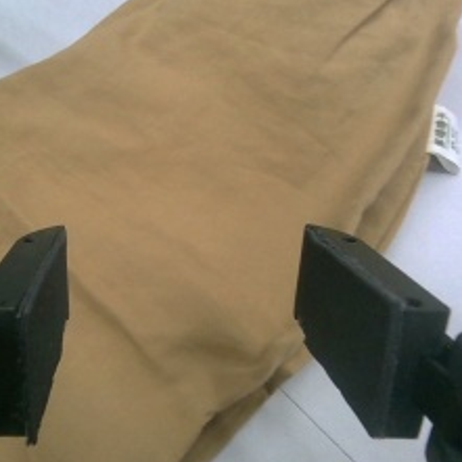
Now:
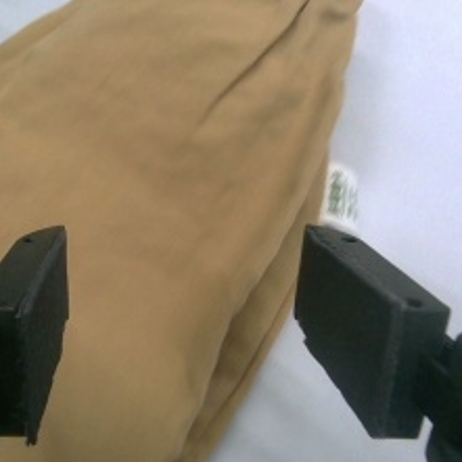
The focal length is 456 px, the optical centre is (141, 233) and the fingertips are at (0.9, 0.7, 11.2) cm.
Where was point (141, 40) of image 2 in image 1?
out of view
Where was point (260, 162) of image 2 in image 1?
[381, 92]
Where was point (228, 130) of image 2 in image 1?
[352, 66]
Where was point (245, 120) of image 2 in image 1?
[367, 58]
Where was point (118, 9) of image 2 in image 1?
out of view
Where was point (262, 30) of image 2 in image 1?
out of view
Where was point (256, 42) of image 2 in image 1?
out of view
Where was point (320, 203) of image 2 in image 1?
[428, 135]
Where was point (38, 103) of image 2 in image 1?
[175, 42]
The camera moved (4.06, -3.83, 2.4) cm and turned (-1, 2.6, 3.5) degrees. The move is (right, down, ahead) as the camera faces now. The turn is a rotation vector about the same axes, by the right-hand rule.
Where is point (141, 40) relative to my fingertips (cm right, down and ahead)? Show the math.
Match in image 1: out of view, so can't triangulate
Estimated depth ≈ 16.9 cm
Right of the camera = (x − centre x) × depth / focal length = (141 − 141) × 16.9 / 456 = 0.0 cm
Down from the camera = (y − centre y) × depth / focal length = (40 − 233) × 16.9 / 456 = -7.2 cm
Offset = (right, down, depth) − fingertips = (0.0, -7.2, 16.9) − (0.9, 0.7, 11.2) = (-0.9, -7.9, 5.7) cm
Between the fingers? no
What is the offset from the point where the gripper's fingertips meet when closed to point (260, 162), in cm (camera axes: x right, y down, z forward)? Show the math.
Match in image 1: (381, 92)
Lens distortion: small
Without the rotation = (381, 92) rotated by (1, -2.6, -3.5) degrees = (347, 73)
Parallax in y = 73 − 162 = -89 px
Pixels from centre = 73 − 233 = -160 px
Depth = (focal length × move down − pixels from centre × move ahead) / parallax = (456 × (-3.83) − (-160) × 2.4) / (-89) = (-1746.48 − (-384)) / (-89) = -1362.48 / (-89) = 15.3 cm
Right of the camera = (x − centre x) × depth / focal length = (260 − 141) × 15.3 / 456 = 4.0 cm
Down from the camera = (y − centre y) × depth / focal length = (162 − 233) × 15.3 / 456 = -2.4 cm
Offset = (right, down, depth) − fingertips = (4.0, -2.4, 15.3) − (0.9, 0.7, 11.2) = (3.1, -3.1, 4.1) cm
Between the fingers? no
